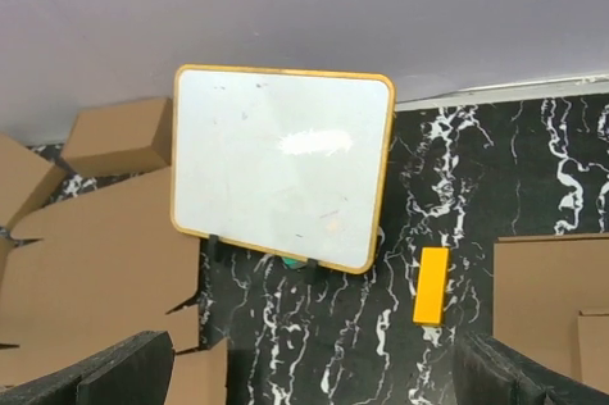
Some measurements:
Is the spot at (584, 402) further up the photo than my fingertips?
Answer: no
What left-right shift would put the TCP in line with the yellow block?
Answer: 10.9 cm to the right
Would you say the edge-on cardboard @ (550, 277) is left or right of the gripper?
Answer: right
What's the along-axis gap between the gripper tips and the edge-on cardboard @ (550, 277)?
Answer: 20.6 cm
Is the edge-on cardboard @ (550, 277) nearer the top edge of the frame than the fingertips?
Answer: yes
